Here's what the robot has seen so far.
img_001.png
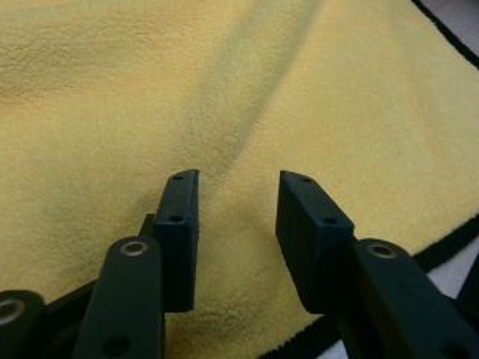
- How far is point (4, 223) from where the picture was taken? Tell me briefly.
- I'd say 3.7 in.
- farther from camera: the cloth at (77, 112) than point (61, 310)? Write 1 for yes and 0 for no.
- 1
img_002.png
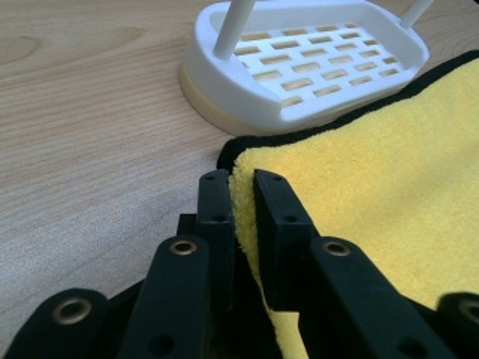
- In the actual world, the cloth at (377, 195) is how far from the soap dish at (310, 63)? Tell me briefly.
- Estimated: 3.2 in.
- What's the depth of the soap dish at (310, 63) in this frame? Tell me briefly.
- 7.1 in.
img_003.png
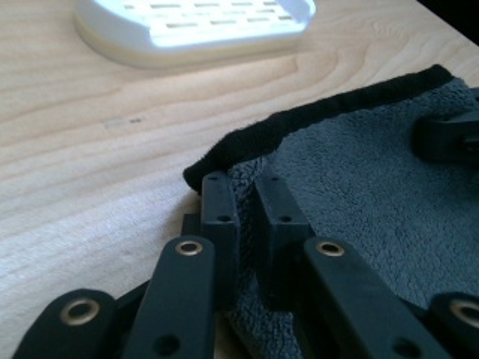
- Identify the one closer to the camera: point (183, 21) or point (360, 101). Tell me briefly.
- point (360, 101)
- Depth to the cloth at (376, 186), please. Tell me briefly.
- Close to 6.7 in.
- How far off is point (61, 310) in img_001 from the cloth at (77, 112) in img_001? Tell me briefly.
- Somewhere around 3.5 in.
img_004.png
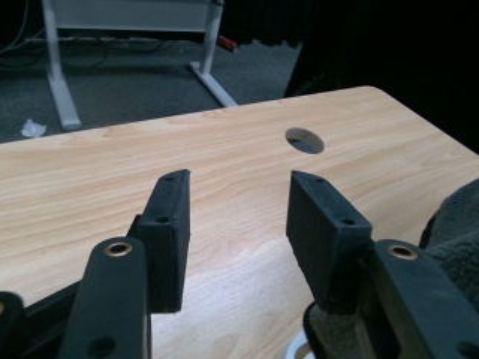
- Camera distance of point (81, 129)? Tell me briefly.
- Point (81, 129) sits about 47.8 in away.
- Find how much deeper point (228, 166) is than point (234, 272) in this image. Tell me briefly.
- by 3.3 in
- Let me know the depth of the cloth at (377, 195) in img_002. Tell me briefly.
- It's roughly 5.6 in from the lens.
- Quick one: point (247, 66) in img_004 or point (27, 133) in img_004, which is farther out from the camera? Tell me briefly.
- Point (247, 66) in img_004, it's more distant.
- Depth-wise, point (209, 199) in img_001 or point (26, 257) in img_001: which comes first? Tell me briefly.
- That's point (26, 257) in img_001.
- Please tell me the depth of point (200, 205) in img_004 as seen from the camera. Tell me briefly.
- Around 11.3 in.
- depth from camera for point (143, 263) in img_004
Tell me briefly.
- Depth: 2.4 in.
